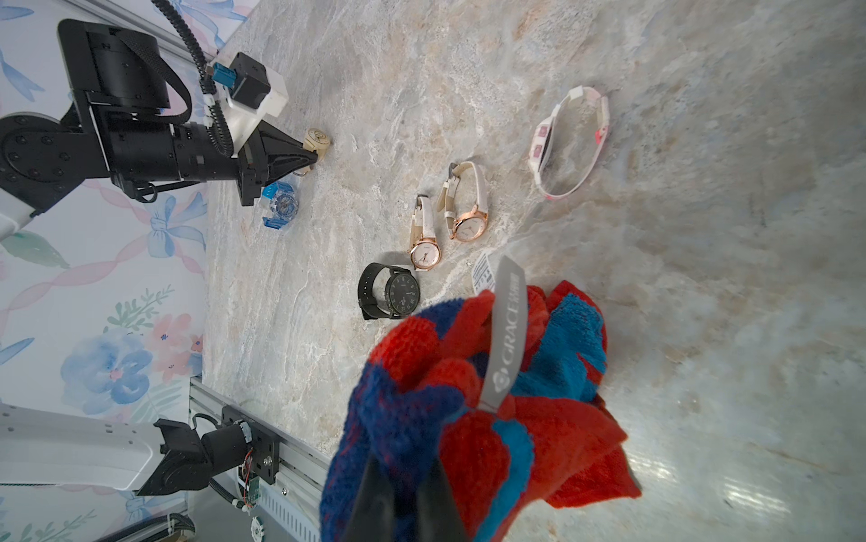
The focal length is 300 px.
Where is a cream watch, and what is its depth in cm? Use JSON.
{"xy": [467, 226], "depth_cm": 26.6}
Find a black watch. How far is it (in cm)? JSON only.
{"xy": [401, 288], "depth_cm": 30.2}
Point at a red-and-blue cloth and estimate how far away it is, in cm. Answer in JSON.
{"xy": [425, 407], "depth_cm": 7.4}
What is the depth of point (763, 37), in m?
0.17
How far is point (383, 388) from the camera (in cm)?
7.5
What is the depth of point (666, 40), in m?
0.20
